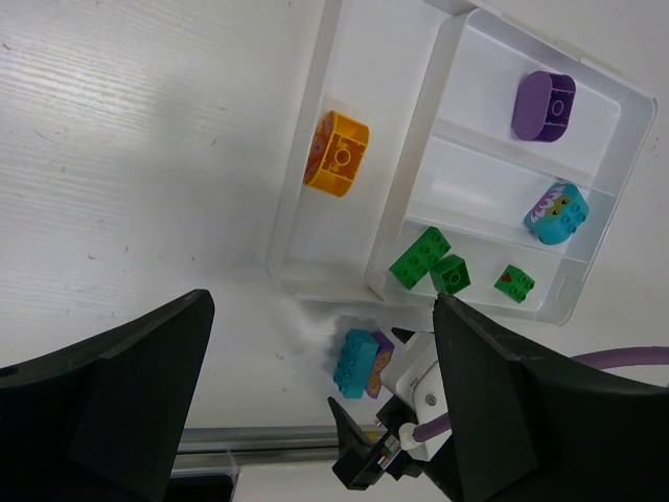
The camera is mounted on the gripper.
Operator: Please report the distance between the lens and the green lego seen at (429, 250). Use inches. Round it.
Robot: 16 inches.
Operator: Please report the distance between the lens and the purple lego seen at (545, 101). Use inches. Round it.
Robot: 15 inches.
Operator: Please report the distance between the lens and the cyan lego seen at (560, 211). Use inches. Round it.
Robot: 17 inches.
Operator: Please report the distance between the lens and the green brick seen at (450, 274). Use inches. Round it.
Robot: 17 inches.
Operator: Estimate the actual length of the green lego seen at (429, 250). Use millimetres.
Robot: 62 millimetres.
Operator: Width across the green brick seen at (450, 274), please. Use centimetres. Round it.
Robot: 4 centimetres.
